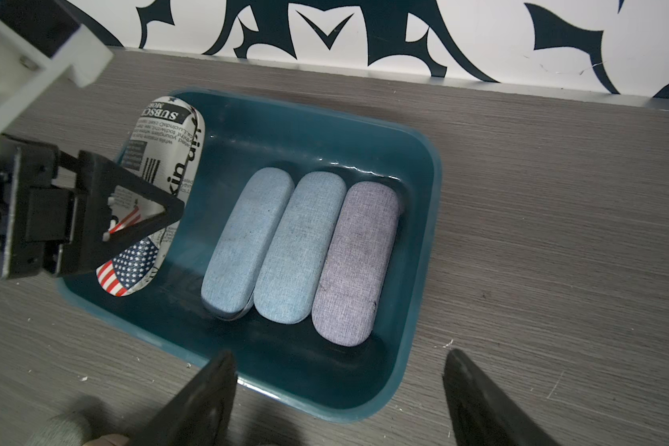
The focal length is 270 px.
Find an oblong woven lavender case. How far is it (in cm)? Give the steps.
Pixel: (354, 261)
Endpoints: (326, 256), (386, 271)
Size in the image = √((386 - 326)² + (271 - 256)²) = 62 px
Real size ≈ 5.8 cm
Distance = focal length × real size / size in the image = 270 × 5.8 / 62 = 25.3 cm
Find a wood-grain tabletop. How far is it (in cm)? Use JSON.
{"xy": [554, 217], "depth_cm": 29.4}
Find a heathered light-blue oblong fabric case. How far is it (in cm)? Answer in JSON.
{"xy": [244, 241], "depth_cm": 28.1}
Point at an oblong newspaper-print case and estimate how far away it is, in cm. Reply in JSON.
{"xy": [166, 142], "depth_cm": 23.6}
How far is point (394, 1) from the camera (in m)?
0.337
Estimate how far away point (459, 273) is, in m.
0.284
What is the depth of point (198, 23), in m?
0.441
